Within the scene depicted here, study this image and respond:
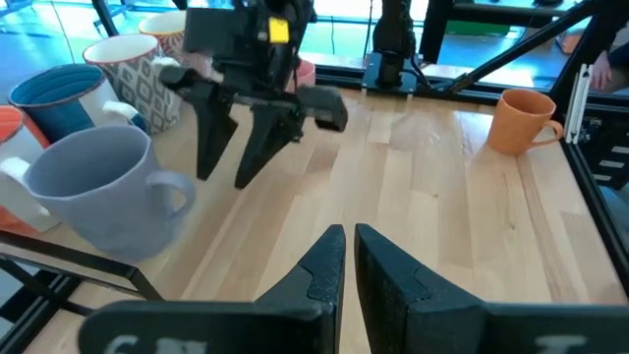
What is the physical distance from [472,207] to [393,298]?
0.51 m

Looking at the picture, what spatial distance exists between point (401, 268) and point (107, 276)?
27.4 cm

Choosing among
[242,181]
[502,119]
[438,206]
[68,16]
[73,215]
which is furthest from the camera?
[68,16]

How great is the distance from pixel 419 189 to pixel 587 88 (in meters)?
0.41

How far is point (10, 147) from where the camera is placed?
25.3 cm

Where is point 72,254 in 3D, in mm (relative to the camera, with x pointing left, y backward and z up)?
(200, -257, -60)

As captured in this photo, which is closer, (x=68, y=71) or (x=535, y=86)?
(x=68, y=71)

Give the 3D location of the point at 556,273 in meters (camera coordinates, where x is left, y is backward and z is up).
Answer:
(-0.331, -0.435, -0.130)

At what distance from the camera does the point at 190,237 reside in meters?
0.49

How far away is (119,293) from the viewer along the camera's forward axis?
42.4cm

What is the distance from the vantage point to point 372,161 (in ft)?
1.97

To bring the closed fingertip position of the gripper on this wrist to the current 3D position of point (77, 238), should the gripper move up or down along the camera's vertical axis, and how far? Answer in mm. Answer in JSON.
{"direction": "down", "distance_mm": 39}

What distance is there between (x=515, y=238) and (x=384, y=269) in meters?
0.50

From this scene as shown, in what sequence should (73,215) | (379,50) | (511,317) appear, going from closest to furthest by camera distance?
(511,317)
(73,215)
(379,50)

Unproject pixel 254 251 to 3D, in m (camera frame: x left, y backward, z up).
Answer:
(0.093, -0.468, -0.105)

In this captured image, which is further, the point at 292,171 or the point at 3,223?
the point at 292,171

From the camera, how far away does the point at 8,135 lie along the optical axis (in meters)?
0.25

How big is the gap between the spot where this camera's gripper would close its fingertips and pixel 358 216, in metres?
0.41

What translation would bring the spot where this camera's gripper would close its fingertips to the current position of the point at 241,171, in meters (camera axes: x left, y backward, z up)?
(0.077, -0.173, 0.027)

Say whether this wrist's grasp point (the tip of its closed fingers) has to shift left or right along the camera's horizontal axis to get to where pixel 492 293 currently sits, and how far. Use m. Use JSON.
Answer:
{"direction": "right", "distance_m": 0.222}

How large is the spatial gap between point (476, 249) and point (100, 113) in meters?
0.51

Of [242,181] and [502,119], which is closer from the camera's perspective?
[242,181]

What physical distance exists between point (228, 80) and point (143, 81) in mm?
151

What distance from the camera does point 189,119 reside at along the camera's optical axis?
45.0cm

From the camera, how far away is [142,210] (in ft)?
0.83

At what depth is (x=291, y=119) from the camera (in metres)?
0.28

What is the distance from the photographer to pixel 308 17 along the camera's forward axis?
290mm
